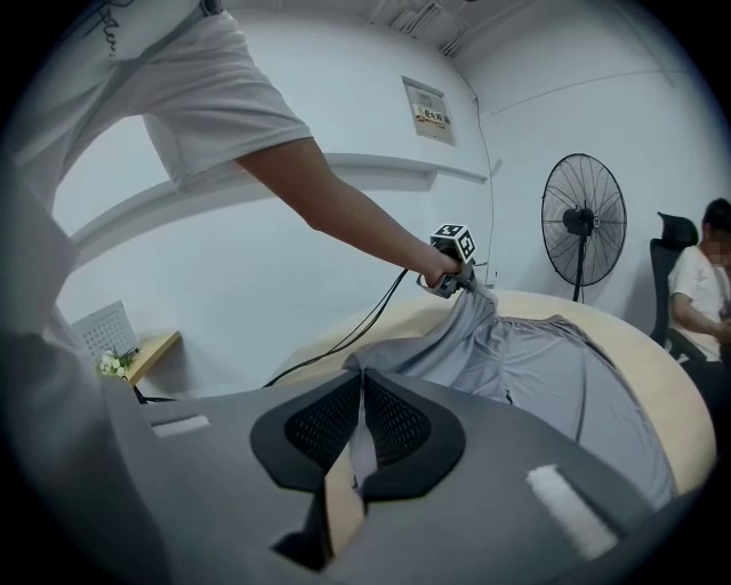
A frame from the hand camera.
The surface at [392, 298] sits 118.0 centimetres from the camera.
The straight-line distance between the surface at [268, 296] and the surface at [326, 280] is 32.3 centimetres.
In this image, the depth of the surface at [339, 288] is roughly 99.9 centimetres.
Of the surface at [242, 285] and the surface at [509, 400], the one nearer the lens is the surface at [509, 400].
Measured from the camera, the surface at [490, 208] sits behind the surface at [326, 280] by 34.3 centimetres.
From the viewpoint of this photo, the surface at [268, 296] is 83.8 centimetres away.
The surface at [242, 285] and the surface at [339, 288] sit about 53.0 centimetres from each other.
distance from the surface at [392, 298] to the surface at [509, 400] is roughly 99.6 centimetres
